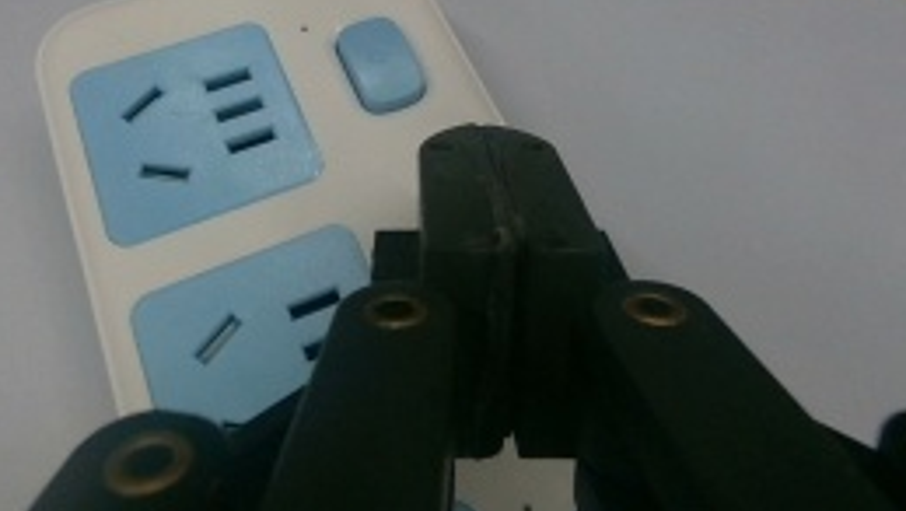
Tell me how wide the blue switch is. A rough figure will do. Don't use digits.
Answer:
Twelve millimetres
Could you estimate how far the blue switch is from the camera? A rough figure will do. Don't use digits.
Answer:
One hundred twenty-nine millimetres
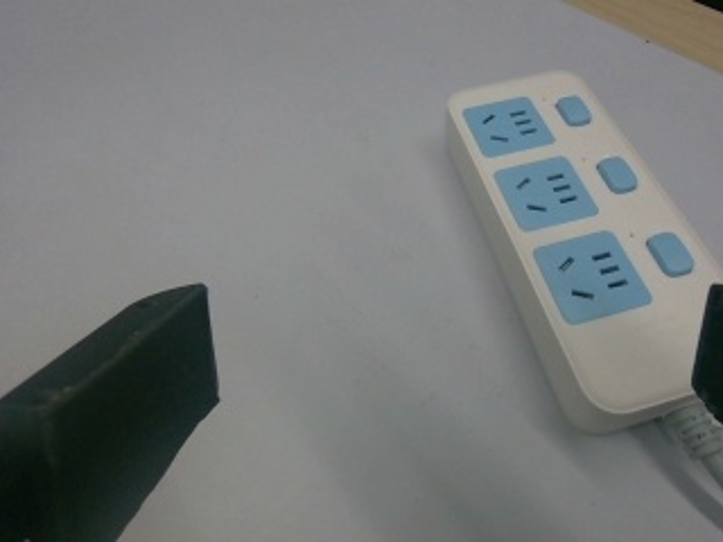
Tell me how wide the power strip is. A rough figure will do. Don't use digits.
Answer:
Seventy-three millimetres
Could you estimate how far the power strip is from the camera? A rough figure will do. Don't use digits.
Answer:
One hundred eighty-three millimetres
